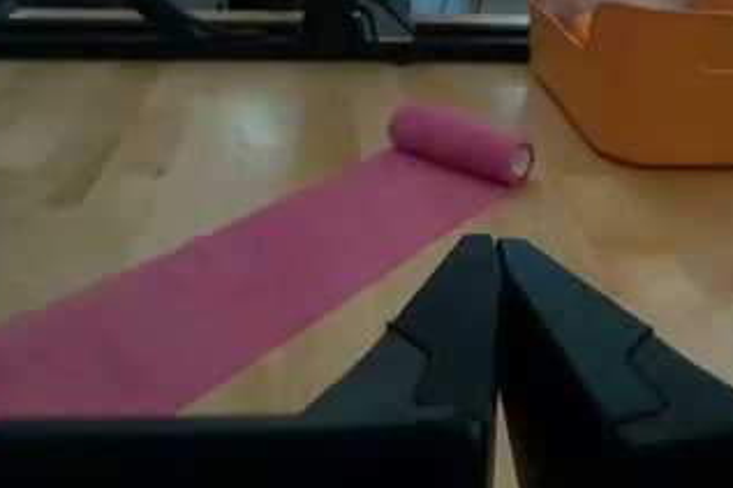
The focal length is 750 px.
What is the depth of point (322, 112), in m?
0.61
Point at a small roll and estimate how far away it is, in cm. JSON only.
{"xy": [463, 146], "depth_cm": 50.7}
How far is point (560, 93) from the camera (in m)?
0.62
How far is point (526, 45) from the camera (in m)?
0.76
